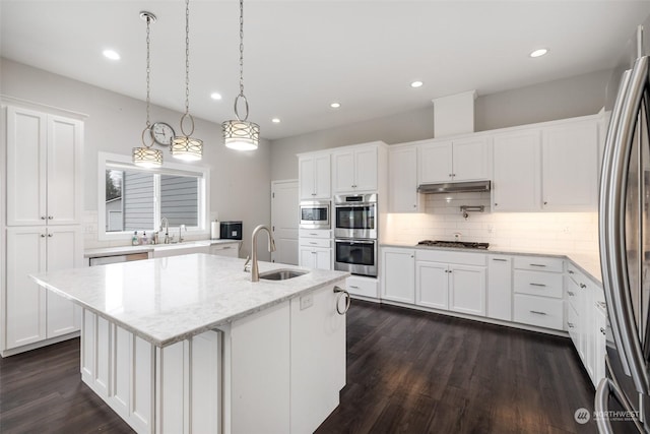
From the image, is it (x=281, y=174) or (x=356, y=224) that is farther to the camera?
(x=281, y=174)

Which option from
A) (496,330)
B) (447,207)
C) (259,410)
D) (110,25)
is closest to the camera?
(259,410)

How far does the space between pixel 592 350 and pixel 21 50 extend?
224 inches

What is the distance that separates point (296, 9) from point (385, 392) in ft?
10.1

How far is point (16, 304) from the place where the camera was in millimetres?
2654

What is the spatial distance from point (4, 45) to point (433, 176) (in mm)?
4903

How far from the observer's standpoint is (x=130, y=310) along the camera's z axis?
1273 mm

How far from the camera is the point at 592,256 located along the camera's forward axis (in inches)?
120

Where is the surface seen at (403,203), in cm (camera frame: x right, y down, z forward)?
(117, -20, 426)

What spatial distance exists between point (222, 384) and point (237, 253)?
12.6 feet

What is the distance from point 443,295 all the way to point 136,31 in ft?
14.3

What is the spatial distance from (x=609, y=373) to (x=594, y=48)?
3606 mm

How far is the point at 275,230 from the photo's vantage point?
20.4 ft

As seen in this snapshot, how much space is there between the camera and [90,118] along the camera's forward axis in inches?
141

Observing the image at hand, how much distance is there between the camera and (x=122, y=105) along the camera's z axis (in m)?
3.88

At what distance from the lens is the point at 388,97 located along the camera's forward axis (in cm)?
404

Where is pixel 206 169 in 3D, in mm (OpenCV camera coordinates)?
(-2060, -831, 4977)

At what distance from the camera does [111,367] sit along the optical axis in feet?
6.07

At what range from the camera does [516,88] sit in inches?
148

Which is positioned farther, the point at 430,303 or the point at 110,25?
the point at 430,303

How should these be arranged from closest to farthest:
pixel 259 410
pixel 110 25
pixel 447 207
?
pixel 259 410, pixel 110 25, pixel 447 207

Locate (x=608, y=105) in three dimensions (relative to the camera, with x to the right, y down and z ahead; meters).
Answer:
(0.67, -0.26, 0.67)
